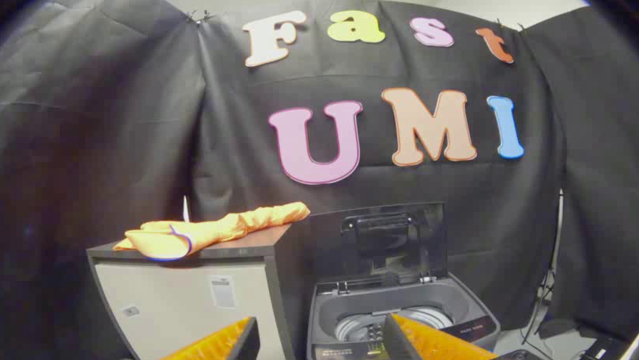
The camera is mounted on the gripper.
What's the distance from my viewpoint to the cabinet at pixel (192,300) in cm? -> That's 33.8cm.
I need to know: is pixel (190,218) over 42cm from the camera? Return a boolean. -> True
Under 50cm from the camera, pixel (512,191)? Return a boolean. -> False
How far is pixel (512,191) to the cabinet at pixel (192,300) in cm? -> They're about 105.0cm apart.
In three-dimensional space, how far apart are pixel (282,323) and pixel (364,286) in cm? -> About 30.3cm.
